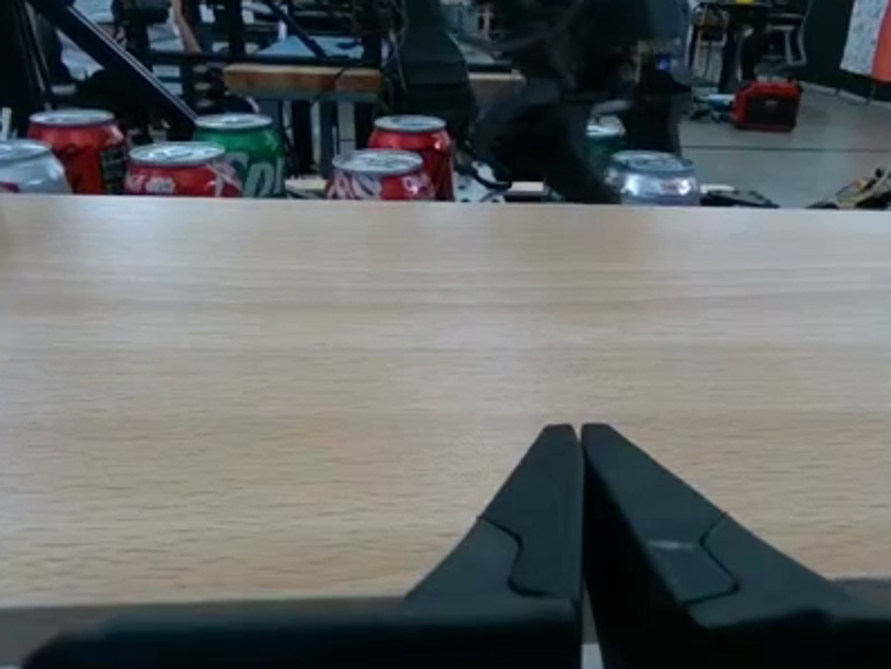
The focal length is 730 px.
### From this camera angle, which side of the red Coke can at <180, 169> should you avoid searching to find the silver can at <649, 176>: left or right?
Left

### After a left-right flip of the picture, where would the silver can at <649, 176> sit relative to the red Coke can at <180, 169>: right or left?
Left

